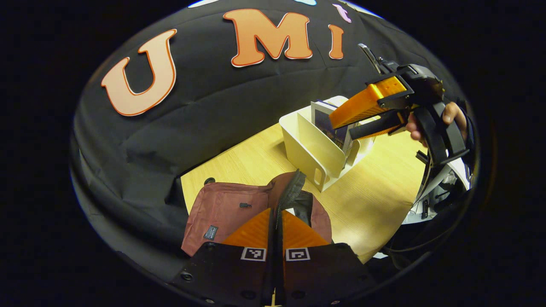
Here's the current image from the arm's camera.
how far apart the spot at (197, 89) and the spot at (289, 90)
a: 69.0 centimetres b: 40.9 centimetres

b

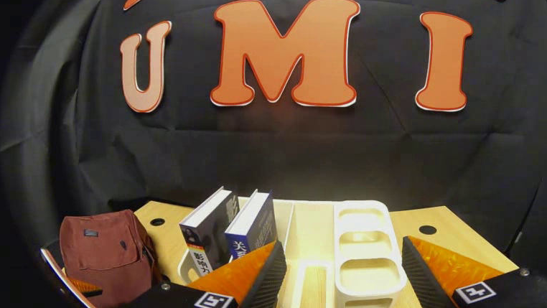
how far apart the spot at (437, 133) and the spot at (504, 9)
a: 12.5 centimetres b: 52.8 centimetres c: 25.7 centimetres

b

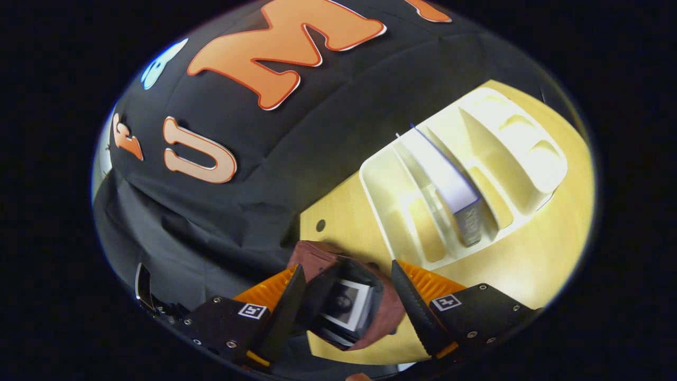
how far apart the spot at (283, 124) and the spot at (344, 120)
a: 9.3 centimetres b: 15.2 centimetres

b

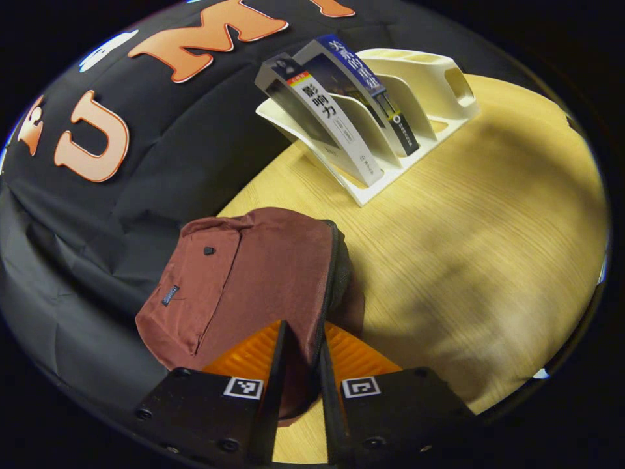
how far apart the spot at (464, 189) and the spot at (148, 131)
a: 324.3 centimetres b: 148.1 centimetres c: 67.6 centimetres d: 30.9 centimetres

c

